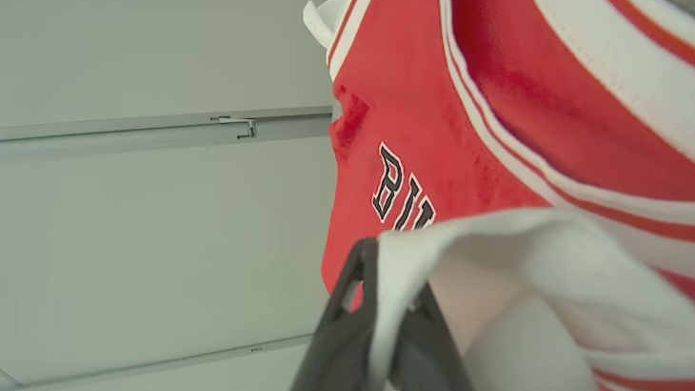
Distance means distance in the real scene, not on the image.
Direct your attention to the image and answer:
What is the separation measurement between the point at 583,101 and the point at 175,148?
0.747 meters

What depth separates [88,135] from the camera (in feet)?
2.359

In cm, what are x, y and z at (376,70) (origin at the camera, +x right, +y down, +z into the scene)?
(1.5, -6.2, 23.5)

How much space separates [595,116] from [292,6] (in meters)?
0.608

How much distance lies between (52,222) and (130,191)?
0.479ft

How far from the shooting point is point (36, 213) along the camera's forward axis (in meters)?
0.794

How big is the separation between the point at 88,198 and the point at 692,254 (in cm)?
87.0

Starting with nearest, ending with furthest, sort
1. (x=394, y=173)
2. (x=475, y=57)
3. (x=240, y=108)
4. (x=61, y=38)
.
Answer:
1. (x=475, y=57)
2. (x=394, y=173)
3. (x=61, y=38)
4. (x=240, y=108)

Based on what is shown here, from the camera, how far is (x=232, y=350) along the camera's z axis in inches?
53.53

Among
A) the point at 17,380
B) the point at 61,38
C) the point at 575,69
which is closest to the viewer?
the point at 575,69

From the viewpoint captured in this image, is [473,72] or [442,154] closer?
[473,72]

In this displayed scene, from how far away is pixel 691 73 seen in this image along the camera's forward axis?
93 mm

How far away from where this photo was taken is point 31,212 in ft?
2.586

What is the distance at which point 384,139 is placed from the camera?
0.256m

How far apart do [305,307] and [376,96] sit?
3.654 ft

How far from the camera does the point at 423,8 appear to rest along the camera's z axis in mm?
184

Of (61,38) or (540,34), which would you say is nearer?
(540,34)

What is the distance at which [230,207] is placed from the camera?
0.921 metres

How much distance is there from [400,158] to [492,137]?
0.089 metres

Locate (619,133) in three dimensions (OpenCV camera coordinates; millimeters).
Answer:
(65, -15, 110)

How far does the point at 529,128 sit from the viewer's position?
13.6cm

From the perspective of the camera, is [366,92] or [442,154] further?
[366,92]

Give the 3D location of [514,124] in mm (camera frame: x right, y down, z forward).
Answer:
(51, -22, 142)
